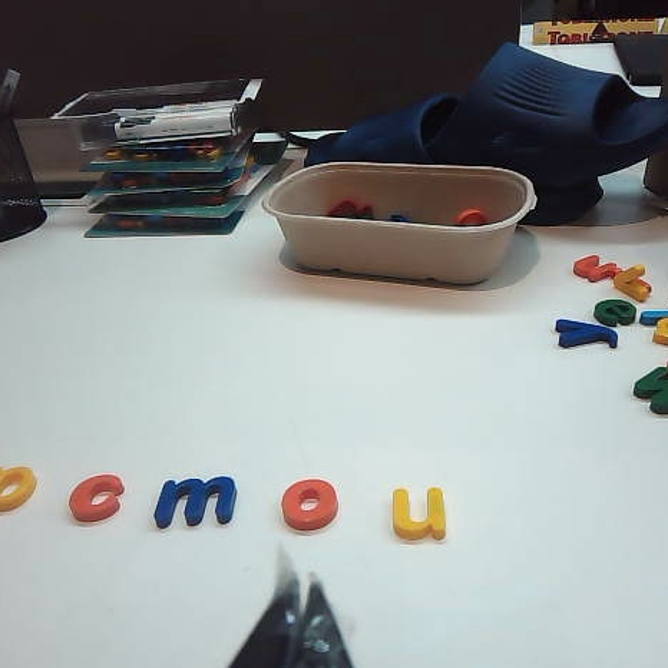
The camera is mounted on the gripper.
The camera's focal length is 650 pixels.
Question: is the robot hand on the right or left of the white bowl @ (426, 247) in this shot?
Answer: left

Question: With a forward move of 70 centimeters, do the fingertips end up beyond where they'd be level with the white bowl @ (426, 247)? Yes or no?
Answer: yes

